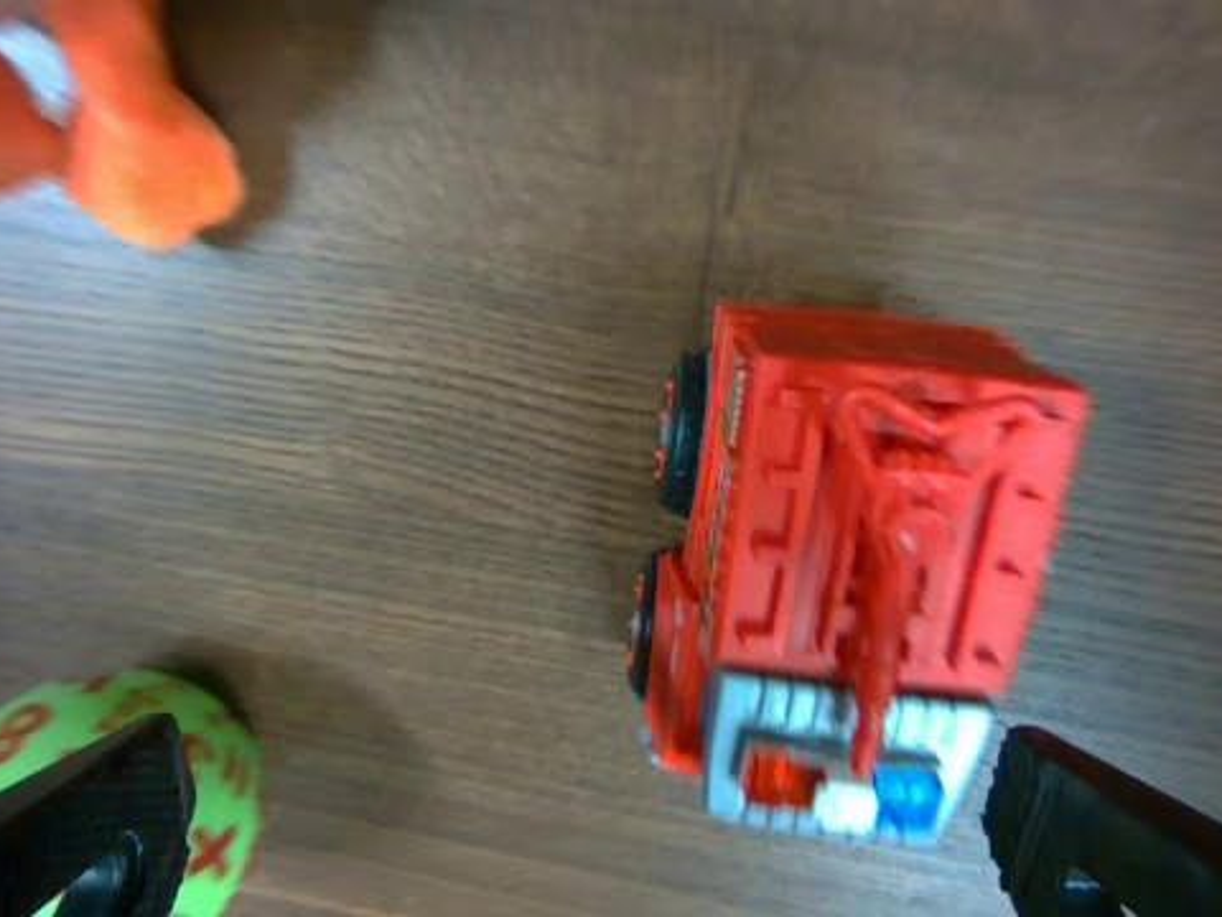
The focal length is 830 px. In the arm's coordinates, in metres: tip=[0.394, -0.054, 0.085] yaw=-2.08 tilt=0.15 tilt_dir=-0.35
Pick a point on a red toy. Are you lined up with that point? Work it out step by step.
Red toy: pixel (874, 434)
Where the gripper would land: (616, 496)
Offset right in the image ≈ 0.034 m
Offset up in the image ≈ 0.033 m
Image right, in the arm's axes = (cos(yaw), sin(yaw)) = (cos(-2.08), sin(-2.08)) = (-0.487, -0.873)
Image up, in the arm's axes = (-sin(yaw), cos(yaw)) = (0.873, -0.487)
Move = offset right · image right + offset up · image up = 0.034 · (-0.487, -0.873) + 0.033 · (0.873, -0.487) = (0.012, -0.046) m
Goal = tip + move = (0.394, -0.054) + (0.012, -0.046) = (0.406, -0.100) m
Distance to move = √(0.012² + (-0.046)²) = 0.048 m
Lined up (within 0.02 m)? 0.048 ≥ 0.02, so no
